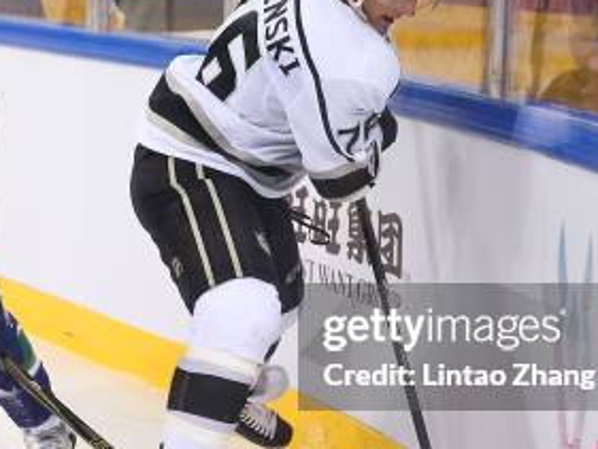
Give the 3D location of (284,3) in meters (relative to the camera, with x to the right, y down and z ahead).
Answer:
(-0.03, -0.39, 7.57)

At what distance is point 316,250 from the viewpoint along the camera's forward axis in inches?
373

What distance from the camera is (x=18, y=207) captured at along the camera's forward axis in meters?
12.3

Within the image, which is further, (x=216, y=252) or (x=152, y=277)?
(x=152, y=277)

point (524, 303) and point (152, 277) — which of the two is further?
point (152, 277)

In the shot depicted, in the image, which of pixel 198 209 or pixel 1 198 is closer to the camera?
pixel 198 209

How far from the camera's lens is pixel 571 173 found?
7.26m

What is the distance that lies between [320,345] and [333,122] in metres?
2.24

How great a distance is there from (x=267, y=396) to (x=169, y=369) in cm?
192

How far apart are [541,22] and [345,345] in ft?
4.70

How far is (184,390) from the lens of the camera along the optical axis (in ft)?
24.7

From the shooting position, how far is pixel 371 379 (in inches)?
355

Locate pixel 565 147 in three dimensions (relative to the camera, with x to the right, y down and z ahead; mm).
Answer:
(446, -128, 7295)

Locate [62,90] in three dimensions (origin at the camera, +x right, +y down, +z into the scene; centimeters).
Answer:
(-65, -37, 1186)

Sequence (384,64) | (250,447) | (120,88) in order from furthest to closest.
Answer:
1. (120,88)
2. (250,447)
3. (384,64)

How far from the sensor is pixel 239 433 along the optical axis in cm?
908

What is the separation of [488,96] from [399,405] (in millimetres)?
722

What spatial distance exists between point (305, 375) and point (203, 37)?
1543 millimetres

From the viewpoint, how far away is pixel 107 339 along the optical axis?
445 inches

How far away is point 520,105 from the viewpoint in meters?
7.95

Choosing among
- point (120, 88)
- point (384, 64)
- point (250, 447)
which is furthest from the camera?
point (120, 88)

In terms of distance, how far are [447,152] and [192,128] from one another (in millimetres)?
657

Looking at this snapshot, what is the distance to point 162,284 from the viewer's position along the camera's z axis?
1079 centimetres
